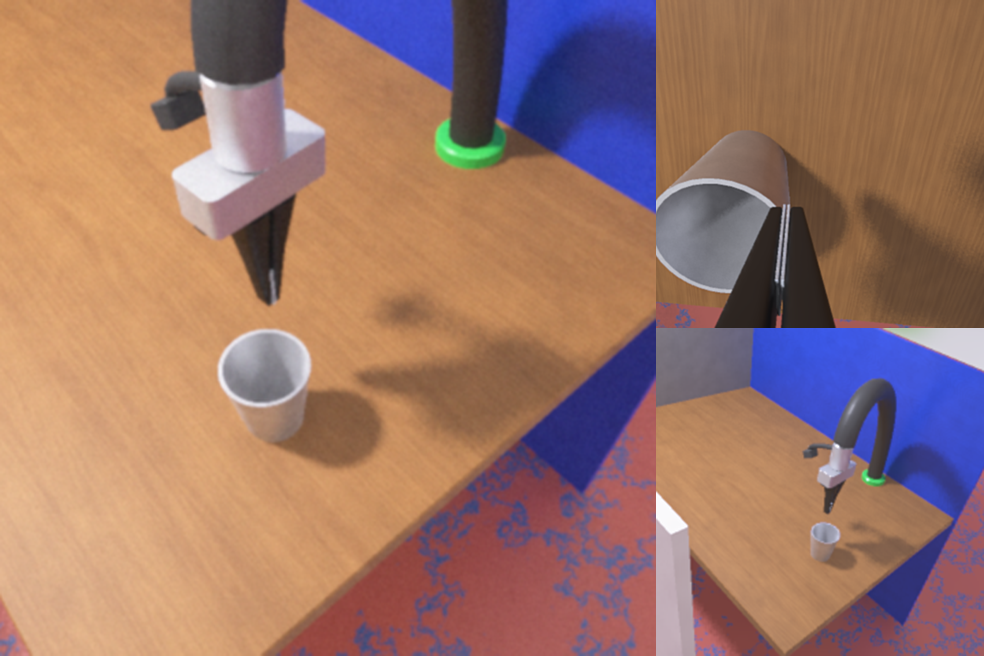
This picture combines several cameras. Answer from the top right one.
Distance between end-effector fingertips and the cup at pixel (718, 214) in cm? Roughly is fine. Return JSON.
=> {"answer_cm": 12}
